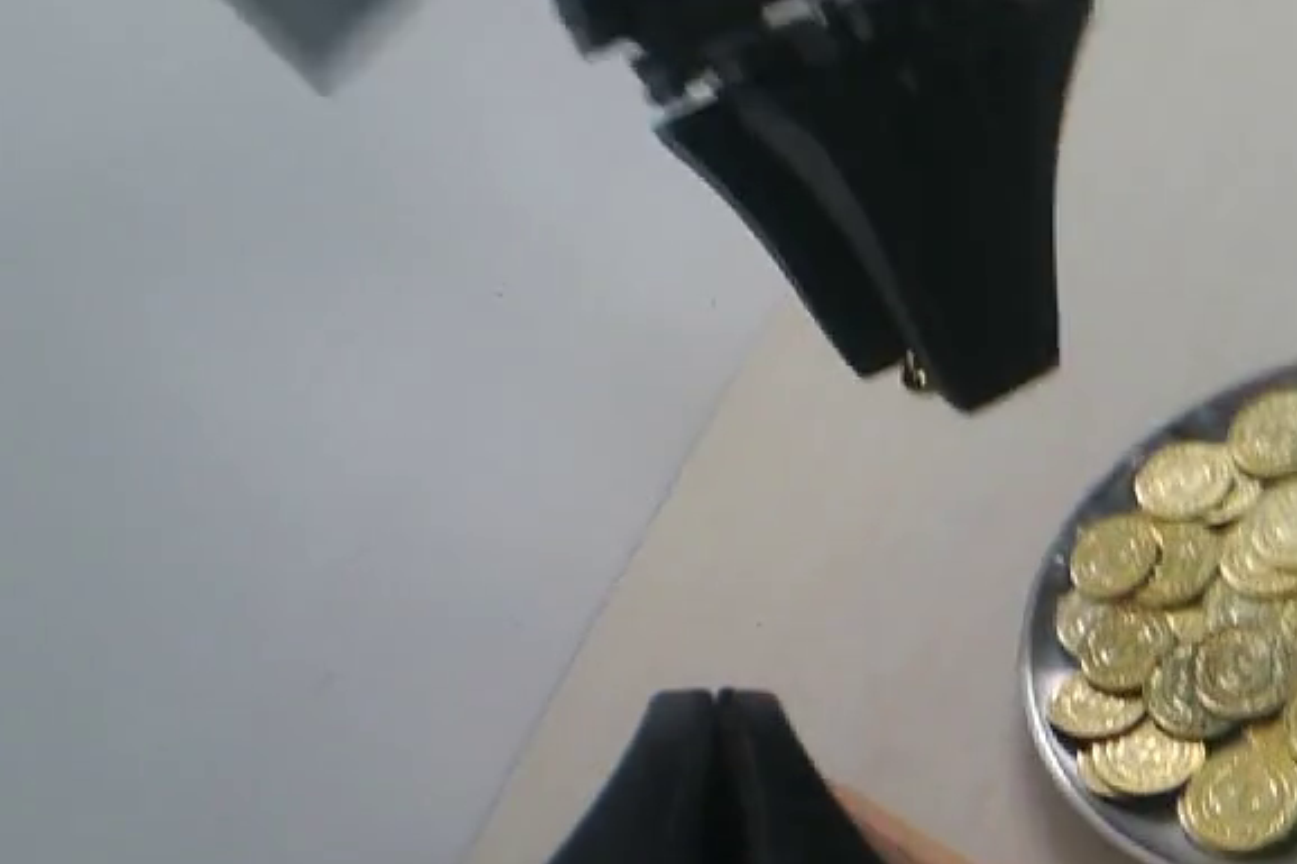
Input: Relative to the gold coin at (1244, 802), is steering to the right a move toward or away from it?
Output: toward
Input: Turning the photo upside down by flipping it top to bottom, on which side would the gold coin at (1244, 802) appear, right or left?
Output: right
